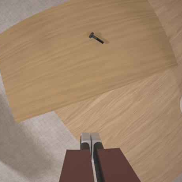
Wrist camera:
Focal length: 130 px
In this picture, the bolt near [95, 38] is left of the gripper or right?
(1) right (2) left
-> 1
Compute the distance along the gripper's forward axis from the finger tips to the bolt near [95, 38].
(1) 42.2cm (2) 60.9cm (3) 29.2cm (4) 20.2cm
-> 4
